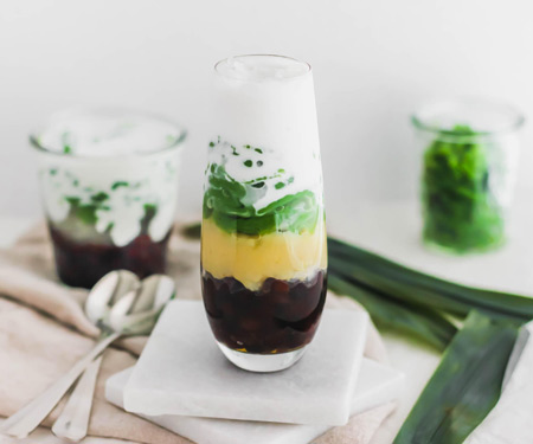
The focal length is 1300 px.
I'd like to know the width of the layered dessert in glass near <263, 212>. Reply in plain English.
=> Probably around 2.1 in.
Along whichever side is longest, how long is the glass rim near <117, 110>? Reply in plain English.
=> It comes to about 3.5 in.
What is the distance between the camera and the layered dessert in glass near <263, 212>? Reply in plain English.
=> Its depth is about 22.5 in.
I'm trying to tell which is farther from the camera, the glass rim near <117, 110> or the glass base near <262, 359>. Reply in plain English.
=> Probably the glass rim.
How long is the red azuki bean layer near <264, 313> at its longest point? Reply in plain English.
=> I'd say 2.0 in.
